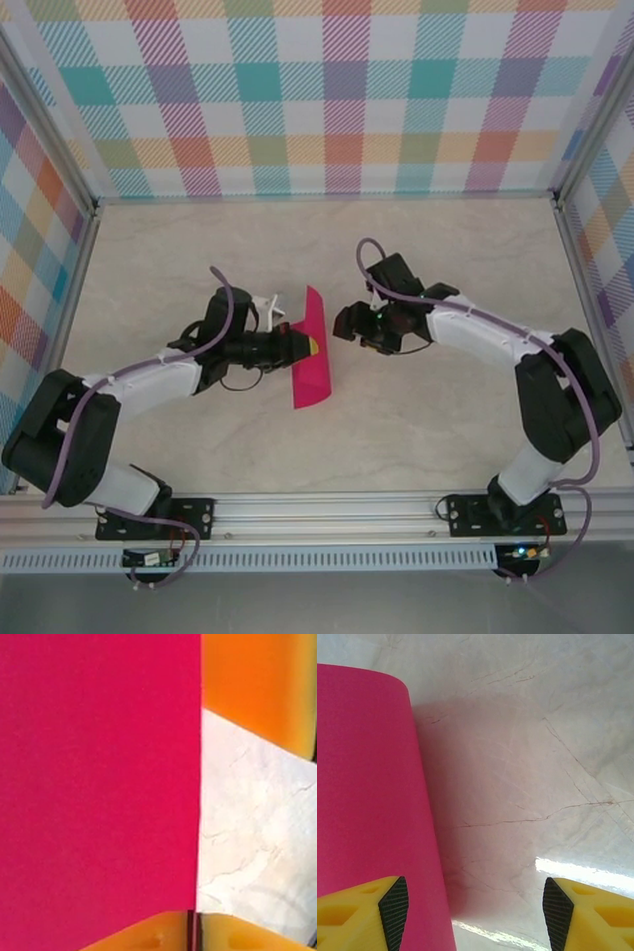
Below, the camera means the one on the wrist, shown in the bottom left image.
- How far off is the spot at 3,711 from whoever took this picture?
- It's 7.7 inches away.
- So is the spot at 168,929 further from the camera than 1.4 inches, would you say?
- yes
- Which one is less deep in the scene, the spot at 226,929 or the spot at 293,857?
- That would be the spot at 226,929.
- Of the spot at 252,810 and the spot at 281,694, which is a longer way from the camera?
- The spot at 252,810 is farther.
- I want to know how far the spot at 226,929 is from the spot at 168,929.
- Estimated: 0.3 inches.
